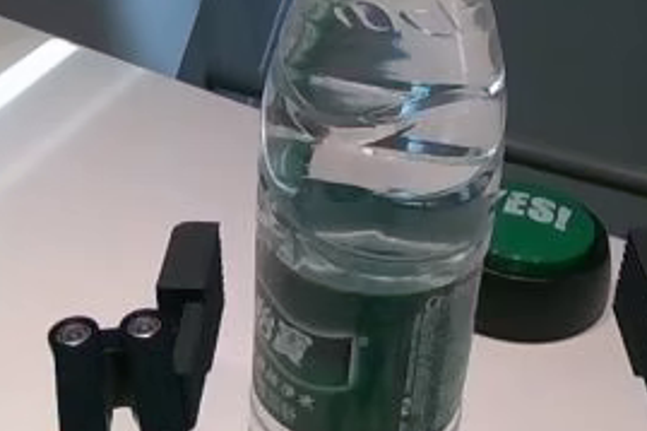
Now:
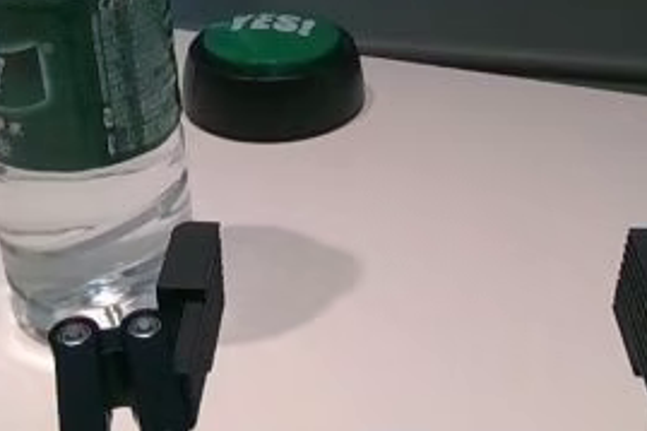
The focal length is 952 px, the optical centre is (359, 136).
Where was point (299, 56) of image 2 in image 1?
[558, 256]
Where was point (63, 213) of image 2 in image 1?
out of view
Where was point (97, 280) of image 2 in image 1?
out of view
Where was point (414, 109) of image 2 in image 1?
out of view
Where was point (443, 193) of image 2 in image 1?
out of view
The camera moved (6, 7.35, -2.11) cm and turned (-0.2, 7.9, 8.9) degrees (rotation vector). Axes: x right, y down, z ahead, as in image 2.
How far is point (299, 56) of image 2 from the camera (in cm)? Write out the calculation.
In image 1: (558, 256)
Lens distortion: small
Corrected for the turn = (558, 256) rotated by (0.2, -7.9, -8.9) degrees = (440, 229)
Shift in y = 229 - 56 = 173 px
Pixels from centre = 229 - 136 = 93 px
Depth = (focal length · move down - pixels from centre · move ahead) / shift = (952 · 7.35 - 93 · (-2.11)) / 173 = (6997.2 - (-196.23)) / 173 = 7193.43 / 173 = 41.6 cm
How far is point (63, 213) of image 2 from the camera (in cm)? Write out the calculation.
In image 1: out of view, so can't triangulate
Estimated depth ≈ 27.5 cm
